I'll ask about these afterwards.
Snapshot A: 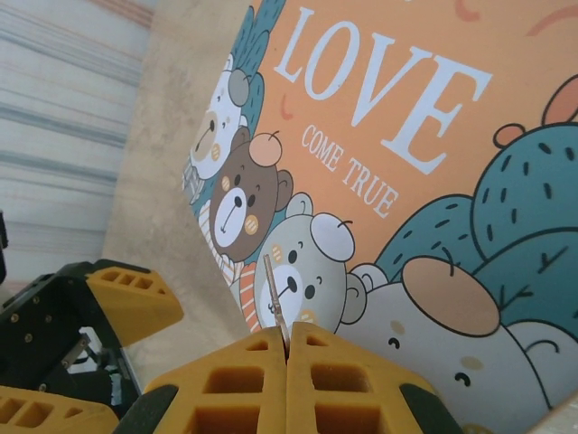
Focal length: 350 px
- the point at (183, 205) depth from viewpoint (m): 0.370
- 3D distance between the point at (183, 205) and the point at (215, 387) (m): 0.318
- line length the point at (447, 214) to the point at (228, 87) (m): 0.122
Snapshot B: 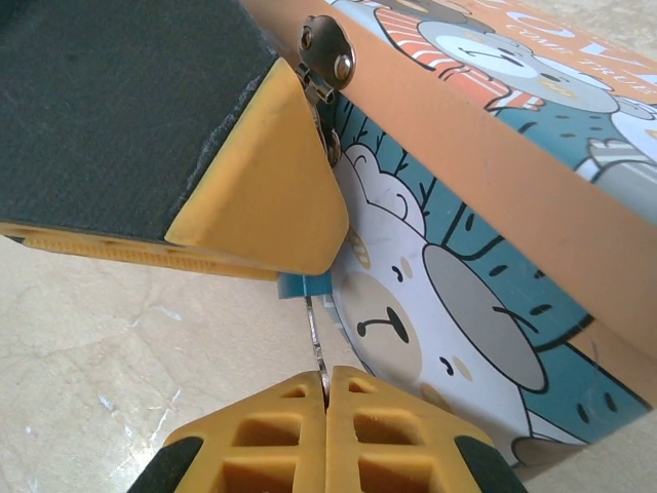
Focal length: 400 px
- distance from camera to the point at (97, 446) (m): 0.162
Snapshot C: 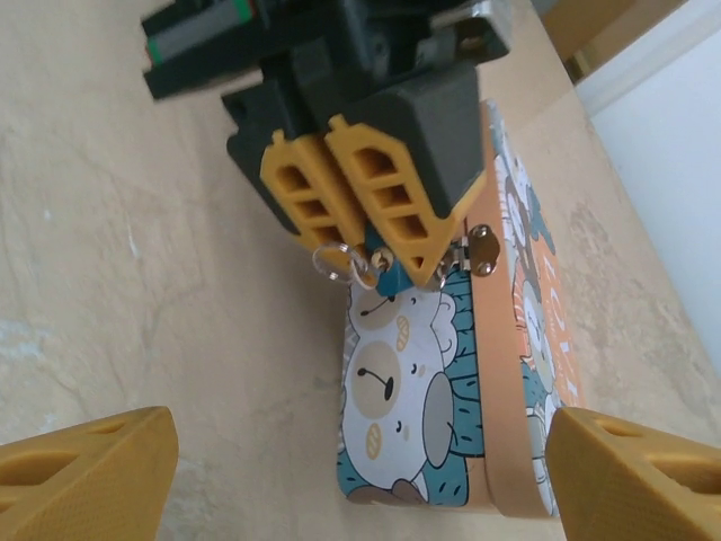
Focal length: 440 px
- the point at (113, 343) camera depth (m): 0.183
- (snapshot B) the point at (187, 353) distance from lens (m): 0.176
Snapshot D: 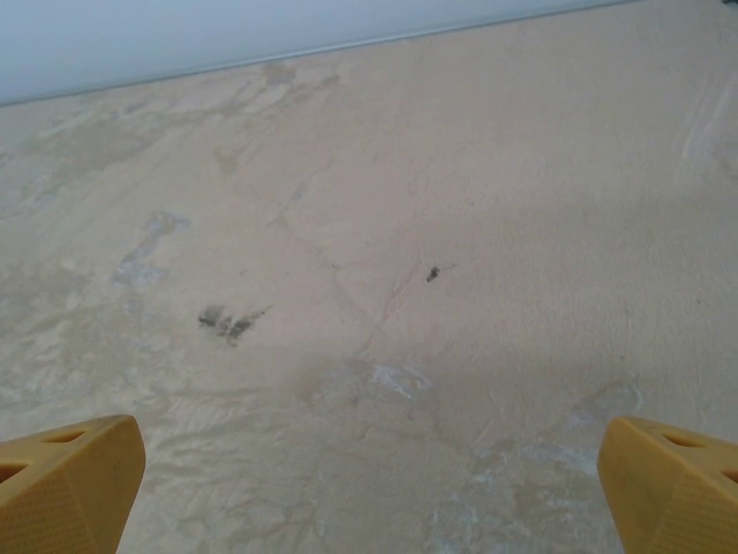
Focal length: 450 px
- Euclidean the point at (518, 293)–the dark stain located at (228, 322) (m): 0.131
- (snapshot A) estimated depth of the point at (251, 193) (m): 0.136
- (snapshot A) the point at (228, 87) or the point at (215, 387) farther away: point at (228, 87)
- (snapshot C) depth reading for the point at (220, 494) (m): 0.182
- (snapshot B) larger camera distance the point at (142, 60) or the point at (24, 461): point at (24, 461)
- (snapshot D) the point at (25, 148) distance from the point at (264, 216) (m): 0.250
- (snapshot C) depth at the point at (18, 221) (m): 0.181
